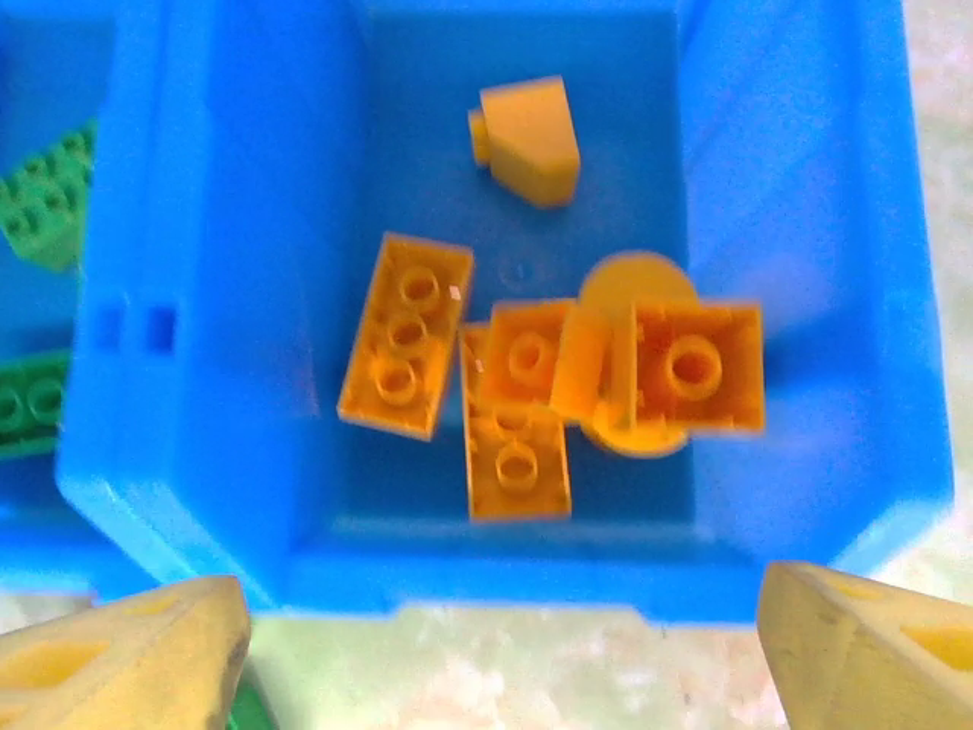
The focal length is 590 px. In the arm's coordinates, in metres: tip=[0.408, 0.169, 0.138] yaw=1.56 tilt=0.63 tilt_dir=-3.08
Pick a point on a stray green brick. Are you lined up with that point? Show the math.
Stray green brick: pixel (32, 380)
Where the gripper would land if lowered vertically: (516, 546)
Gap right in the image ≈ -0.168 m
Gap up in the image ≈ 0.055 m
Image right, in the arm's axes = (cos(yaw), sin(yaw)) = (cos(1.56), sin(1.56)) = (0.011, 1.000)
Image up, in the arm's axes = (-sin(yaw), cos(yaw)) = (-1.000, 0.011)
Move = gap right × image right + gap up × image up = -0.168 × (0.011, 1.000) + 0.055 × (-1.000, 0.011) = (-0.057, -0.167) m
Goal = tip + move = (0.408, 0.169) + (-0.057, -0.167) = (0.351, 0.002) m
Distance to move = √((-0.057)² + (-0.167)²) = 0.176 m
Lined up (within 0.02 m)? 0.176 ≥ 0.02, so no
